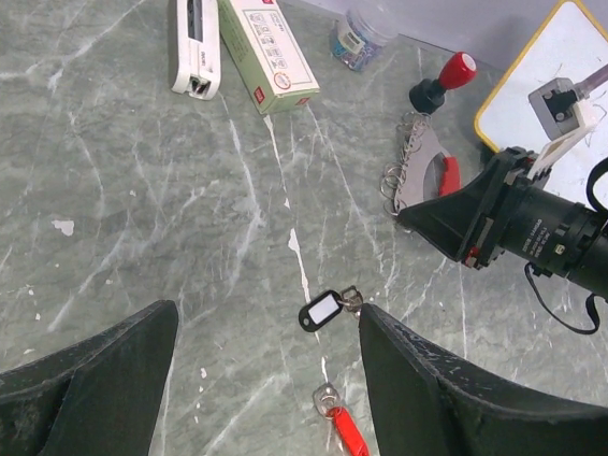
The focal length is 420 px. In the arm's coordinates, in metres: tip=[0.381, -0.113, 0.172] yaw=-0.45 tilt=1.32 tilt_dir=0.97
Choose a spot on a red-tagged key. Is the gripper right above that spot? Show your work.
Red-tagged key: pixel (343, 422)
Where the gripper would land: (168, 373)
Gap right in the image ~ 0.138 m
Gap up in the image ~ -0.028 m
Image right, in the arm's axes = (cos(yaw), sin(yaw)) = (cos(-0.45), sin(-0.45)) = (0.900, -0.435)
Image up, in the arm's axes = (-sin(yaw), cos(yaw)) = (0.435, 0.900)
Move = gap right * image right + gap up * image up = 0.138 * (0.900, -0.435) + (-0.028) * (0.435, 0.900) = (0.112, -0.085) m
New position = tip + move = (0.381, -0.113) + (0.112, -0.085) = (0.493, -0.198) m
Distance to move = sqrt(0.112**2 + (-0.085)**2) = 0.141 m
Lined up (within 0.02 m)? 0.141 >= 0.02, so no
